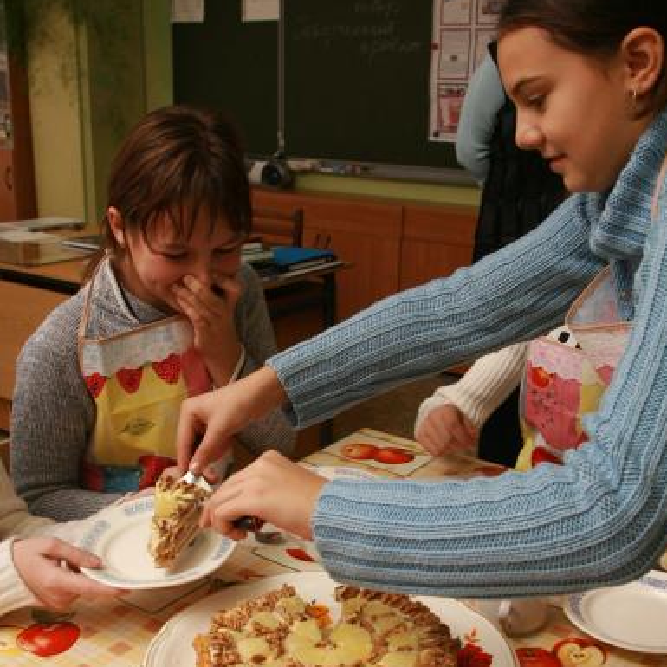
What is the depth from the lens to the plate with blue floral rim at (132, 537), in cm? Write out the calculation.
Edges: (80, 543), (237, 543)
Real span across the line of sight ~ 23.3 cm
Apparent span = 237 - 80 = 157 px
Focal length ~ 930 px
Distance from the camera = focal length * real span / apparent span = 930 * 23.3 / 157 = 138.0 cm
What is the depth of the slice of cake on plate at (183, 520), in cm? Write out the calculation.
Edges: (188, 472), (160, 567)
Real span across the line of sight ~ 14.2 cm
Apparent span = sqrt((188 - 160)**2 + (567 - 472)**2) = 99 px
Distance from the camera = focal length * real span / apparent span = 930 * 14.2 / 99 = 133.4 cm
